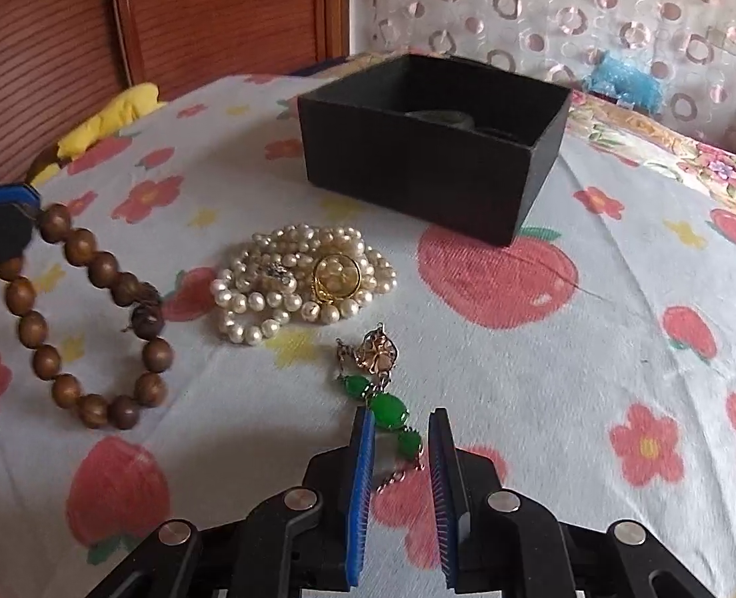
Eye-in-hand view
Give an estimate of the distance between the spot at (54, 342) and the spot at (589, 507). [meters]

approximately 0.248 m

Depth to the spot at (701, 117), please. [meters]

approximately 1.306 m

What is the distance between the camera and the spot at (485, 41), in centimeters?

approximately 172.3 cm

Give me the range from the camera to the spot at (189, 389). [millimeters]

approximately 148 mm

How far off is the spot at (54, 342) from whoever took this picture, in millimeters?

approximately 167 mm

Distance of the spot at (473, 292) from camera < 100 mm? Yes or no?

no

